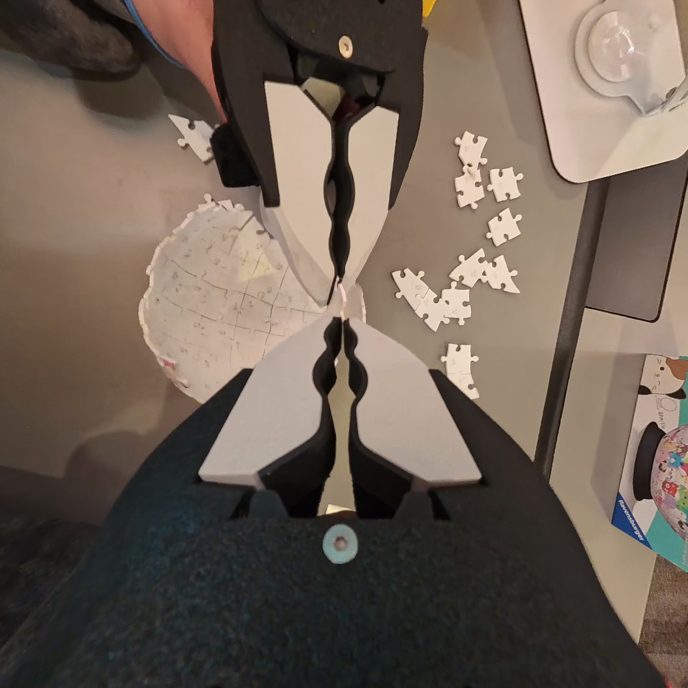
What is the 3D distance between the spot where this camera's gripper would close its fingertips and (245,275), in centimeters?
13.0

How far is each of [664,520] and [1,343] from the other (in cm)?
59.8

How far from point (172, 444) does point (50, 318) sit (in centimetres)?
25.3

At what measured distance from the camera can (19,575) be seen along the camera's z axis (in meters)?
0.188

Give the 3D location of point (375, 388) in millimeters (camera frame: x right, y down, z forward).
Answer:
(9, 13, 87)

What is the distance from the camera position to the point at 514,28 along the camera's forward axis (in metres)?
0.274

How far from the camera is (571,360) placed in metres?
0.301

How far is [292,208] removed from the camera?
12.4 centimetres

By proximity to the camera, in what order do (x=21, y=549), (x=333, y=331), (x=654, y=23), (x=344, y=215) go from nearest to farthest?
(x=333, y=331) < (x=344, y=215) < (x=21, y=549) < (x=654, y=23)

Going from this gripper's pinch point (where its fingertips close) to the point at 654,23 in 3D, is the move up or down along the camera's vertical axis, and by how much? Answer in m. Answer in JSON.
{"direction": "up", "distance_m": 0.307}

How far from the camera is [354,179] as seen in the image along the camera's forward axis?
133 mm

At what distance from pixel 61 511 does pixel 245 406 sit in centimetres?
28.3

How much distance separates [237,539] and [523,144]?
0.378 meters

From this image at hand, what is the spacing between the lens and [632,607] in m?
0.328

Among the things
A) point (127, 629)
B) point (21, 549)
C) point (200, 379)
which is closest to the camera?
point (127, 629)

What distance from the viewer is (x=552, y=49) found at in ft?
0.908

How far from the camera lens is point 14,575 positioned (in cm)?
18.7

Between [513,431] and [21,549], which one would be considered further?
[513,431]

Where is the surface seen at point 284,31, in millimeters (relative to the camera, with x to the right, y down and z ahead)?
(-20, -106, 98)

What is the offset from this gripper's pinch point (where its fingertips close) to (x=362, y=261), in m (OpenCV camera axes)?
(0.011, -0.034, 0.012)

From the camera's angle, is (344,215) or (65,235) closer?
(344,215)

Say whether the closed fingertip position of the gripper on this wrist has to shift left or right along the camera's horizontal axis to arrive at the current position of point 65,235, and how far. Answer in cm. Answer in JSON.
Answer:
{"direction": "left", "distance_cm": 21.9}

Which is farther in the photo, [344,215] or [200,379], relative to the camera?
[200,379]

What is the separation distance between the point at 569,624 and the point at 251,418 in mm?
70

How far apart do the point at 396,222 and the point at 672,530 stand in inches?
15.13

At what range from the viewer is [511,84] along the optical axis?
0.276m

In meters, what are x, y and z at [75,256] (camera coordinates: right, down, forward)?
(-0.213, -0.070, 0.229)
